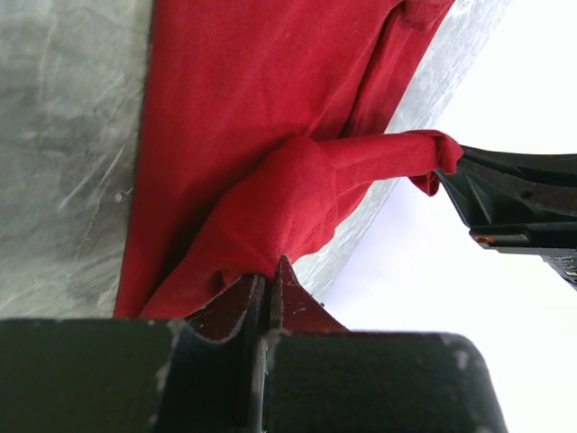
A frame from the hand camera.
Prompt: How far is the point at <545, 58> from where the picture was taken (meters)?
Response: Roughly 0.574 meters.

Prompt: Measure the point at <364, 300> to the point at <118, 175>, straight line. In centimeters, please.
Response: 65.3 centimeters or so.

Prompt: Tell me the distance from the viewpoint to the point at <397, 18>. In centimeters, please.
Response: Maybe 21.6 centimeters.

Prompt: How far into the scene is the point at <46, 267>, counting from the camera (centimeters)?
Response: Its depth is about 12.9 centimeters.

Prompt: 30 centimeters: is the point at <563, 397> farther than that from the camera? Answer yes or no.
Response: yes

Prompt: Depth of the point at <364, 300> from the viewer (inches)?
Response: The point at <364, 300> sits about 28.3 inches away.

